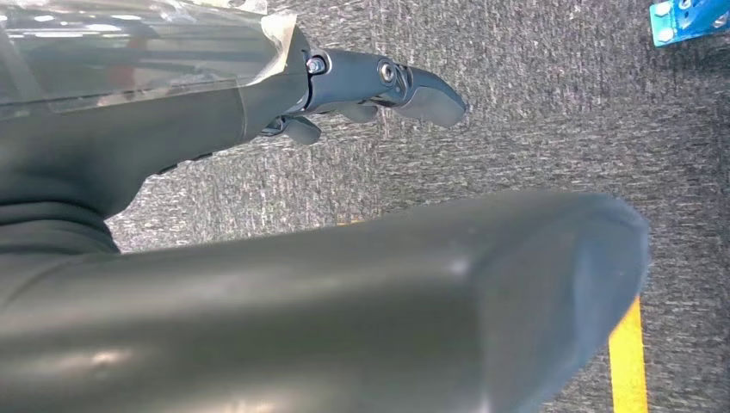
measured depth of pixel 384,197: 492 millimetres
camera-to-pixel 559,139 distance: 429 millimetres
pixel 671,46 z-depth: 394 millimetres
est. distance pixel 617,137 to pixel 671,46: 107 millimetres
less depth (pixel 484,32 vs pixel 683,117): pixel 683,117
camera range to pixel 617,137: 410 millimetres
